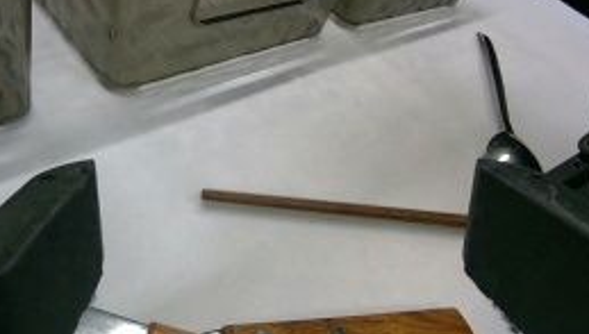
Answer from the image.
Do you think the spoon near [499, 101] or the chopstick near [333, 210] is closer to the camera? chopstick
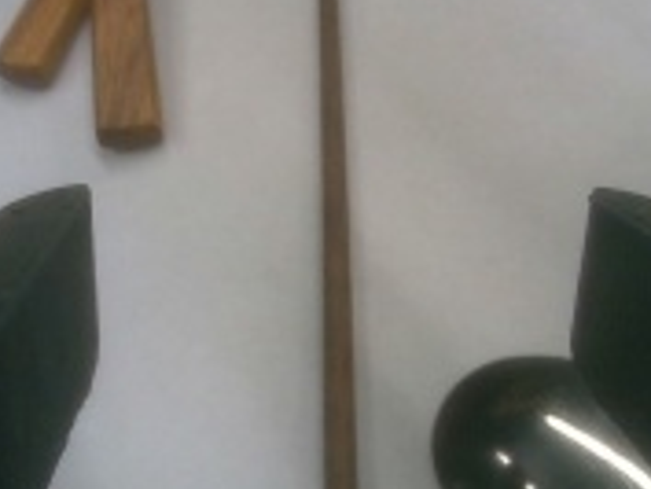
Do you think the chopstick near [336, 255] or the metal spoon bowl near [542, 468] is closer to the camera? metal spoon bowl
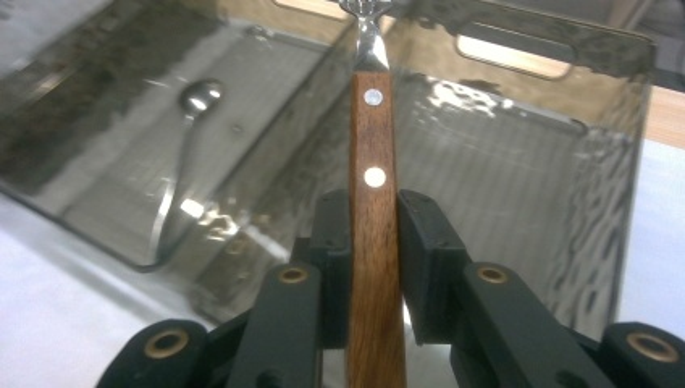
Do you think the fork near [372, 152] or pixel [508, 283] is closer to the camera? pixel [508, 283]
